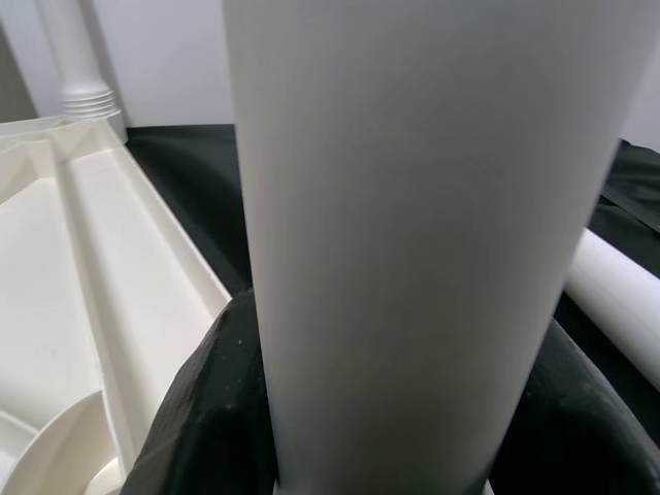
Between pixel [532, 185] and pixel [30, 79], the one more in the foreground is pixel [532, 185].
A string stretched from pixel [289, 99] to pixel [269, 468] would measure 53 millimeters.
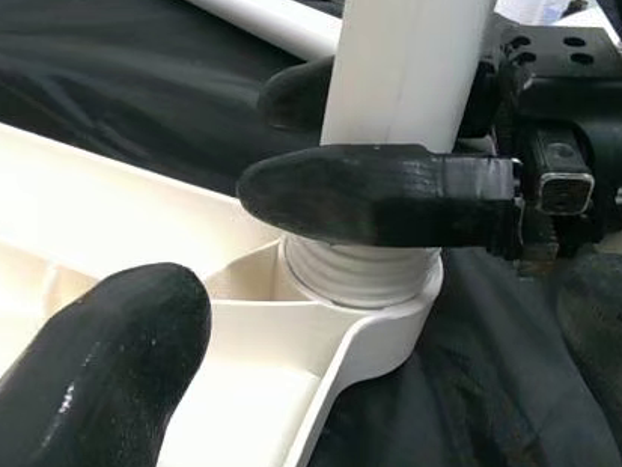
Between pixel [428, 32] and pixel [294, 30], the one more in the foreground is pixel [428, 32].
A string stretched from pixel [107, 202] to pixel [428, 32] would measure 138 millimeters.
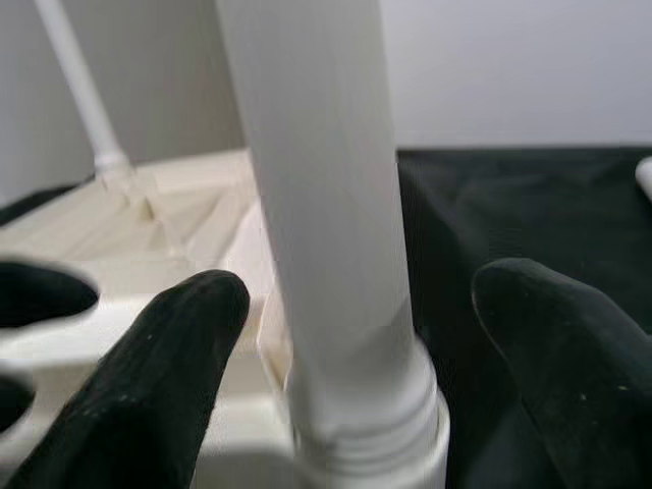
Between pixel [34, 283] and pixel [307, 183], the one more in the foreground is pixel [307, 183].
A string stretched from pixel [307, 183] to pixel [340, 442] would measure 61 millimeters.
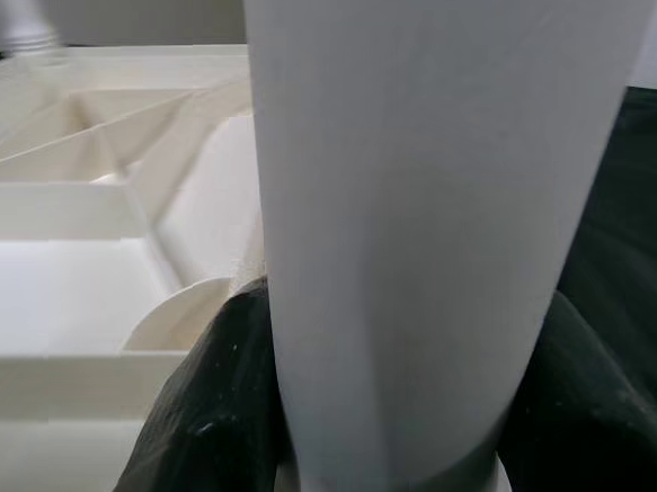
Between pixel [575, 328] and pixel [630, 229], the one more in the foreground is pixel [575, 328].
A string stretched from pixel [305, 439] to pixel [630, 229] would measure 236 millimeters.
